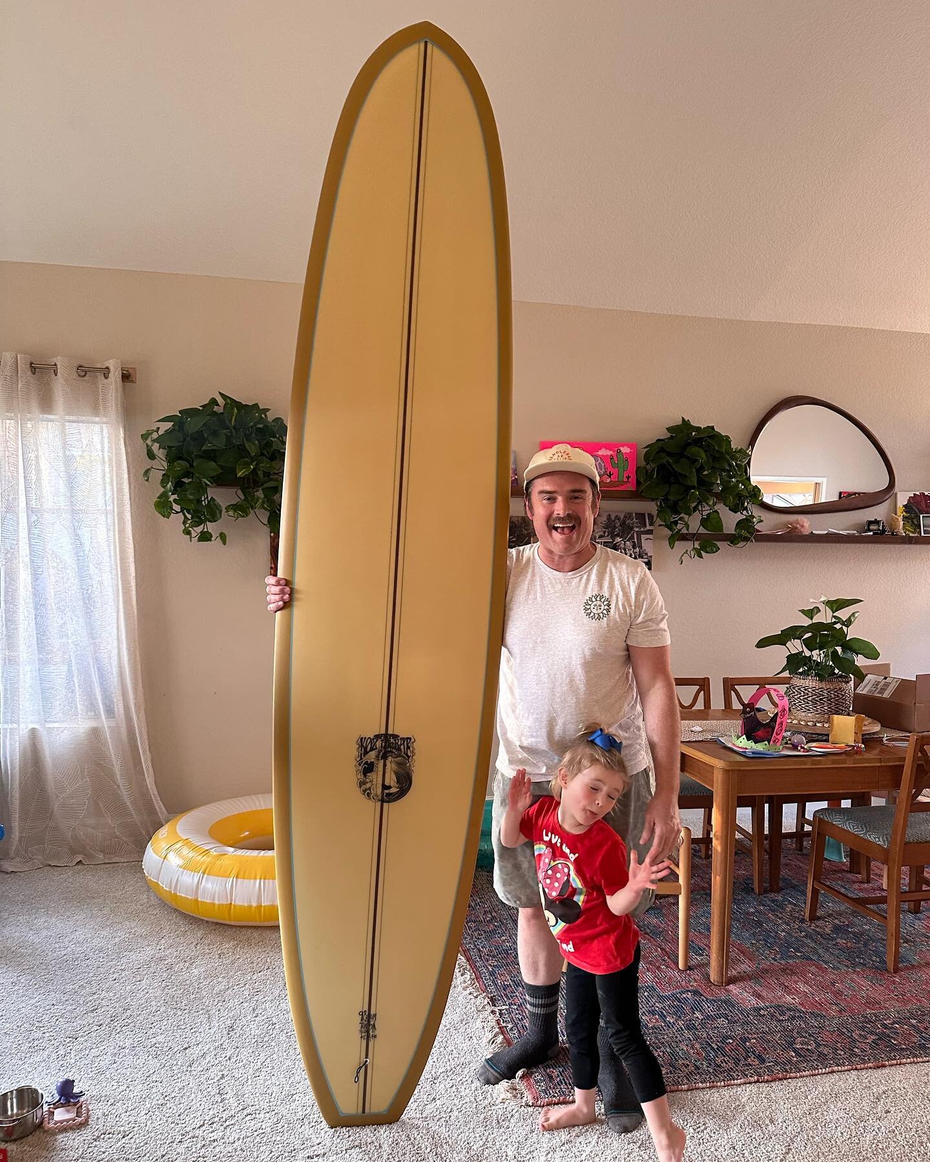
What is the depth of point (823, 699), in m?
2.709
